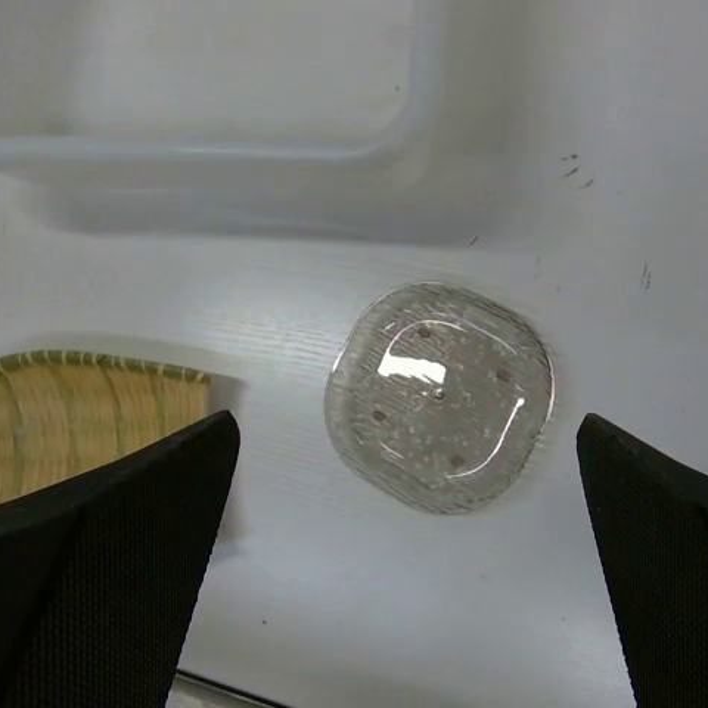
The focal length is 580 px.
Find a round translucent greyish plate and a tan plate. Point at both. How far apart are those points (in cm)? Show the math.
Round translucent greyish plate: pixel (440, 384), depth ≈ 39.8 cm
Tan plate: pixel (43, 416), depth ≈ 44.4 cm
Offset across the image ≈ 30.8 cm
Depth offset = 44.4 - 39.8 = 4.6 cm
Distance = sqrt(offset across the image^2 + depth offset^2) = sqrt(30.8^2 + 4.6^2) = 31.1 cm
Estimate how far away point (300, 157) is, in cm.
30.2
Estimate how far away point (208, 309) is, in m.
0.44
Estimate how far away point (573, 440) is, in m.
0.38
